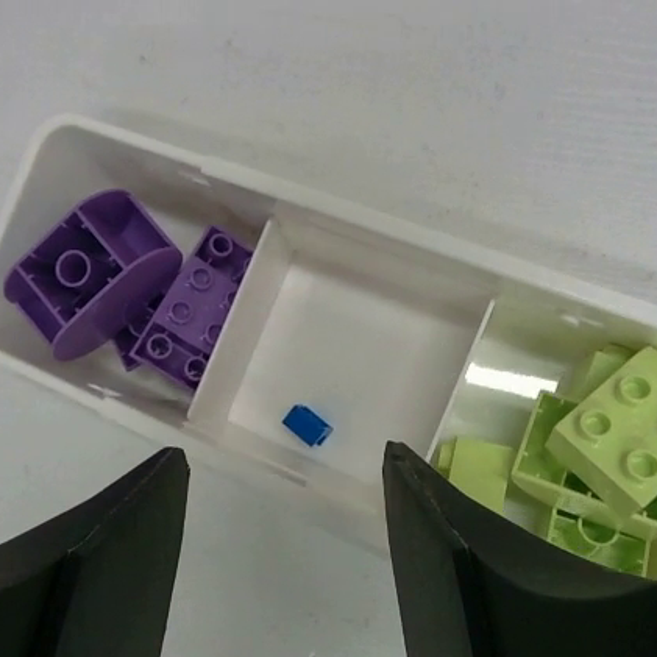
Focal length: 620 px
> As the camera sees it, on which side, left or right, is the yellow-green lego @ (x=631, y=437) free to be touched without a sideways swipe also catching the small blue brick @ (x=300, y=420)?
right
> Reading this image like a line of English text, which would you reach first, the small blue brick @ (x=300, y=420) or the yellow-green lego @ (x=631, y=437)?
the small blue brick
